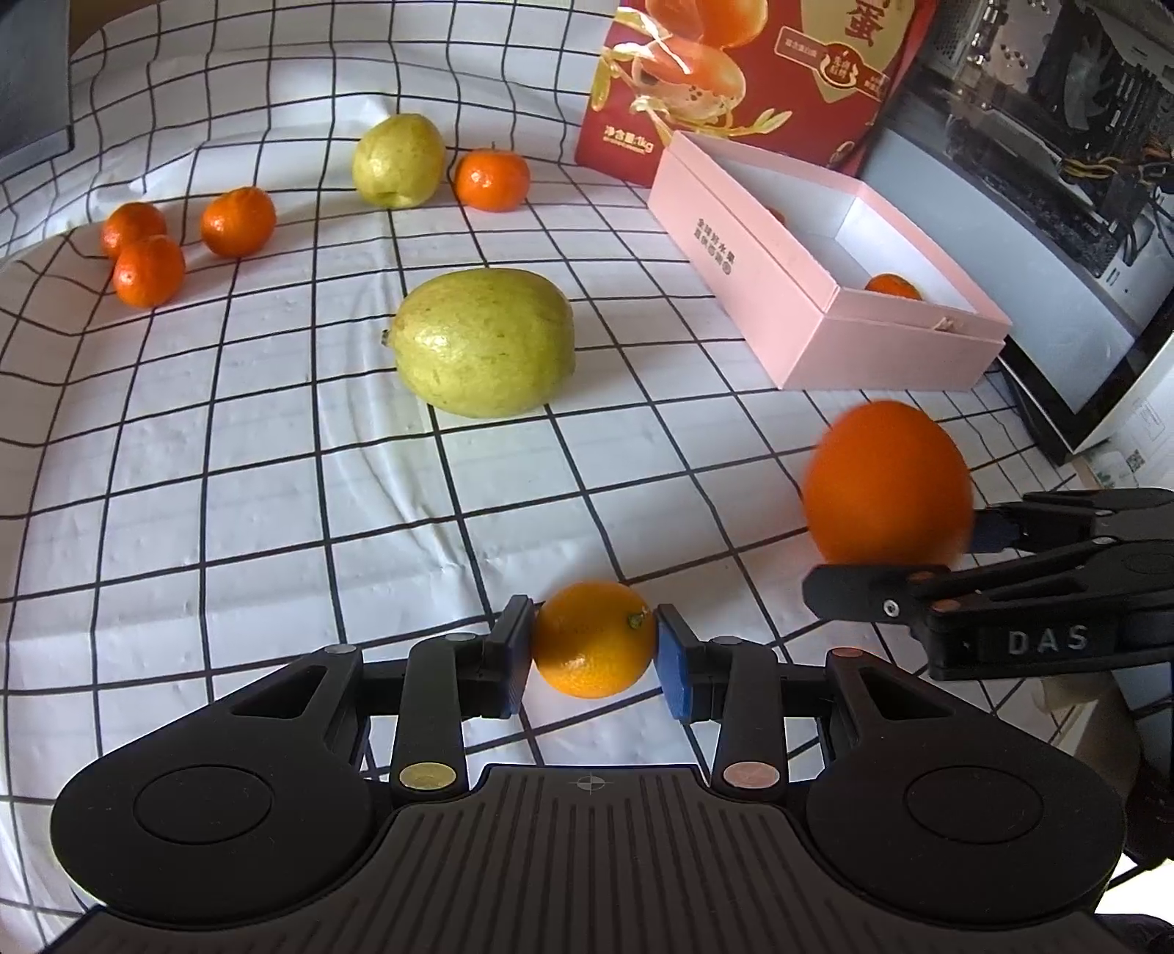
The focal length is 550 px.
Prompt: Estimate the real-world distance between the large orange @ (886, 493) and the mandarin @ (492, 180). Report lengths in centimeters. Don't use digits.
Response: twenty-eight centimetres

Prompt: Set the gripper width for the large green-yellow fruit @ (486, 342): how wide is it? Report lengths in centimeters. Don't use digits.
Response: seven centimetres

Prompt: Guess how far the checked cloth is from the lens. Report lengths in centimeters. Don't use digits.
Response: eighteen centimetres

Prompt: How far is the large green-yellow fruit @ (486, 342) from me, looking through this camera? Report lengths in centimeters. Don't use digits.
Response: eighteen centimetres

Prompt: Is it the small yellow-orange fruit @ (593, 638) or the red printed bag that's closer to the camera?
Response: the small yellow-orange fruit

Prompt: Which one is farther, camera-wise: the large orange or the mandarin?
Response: the mandarin

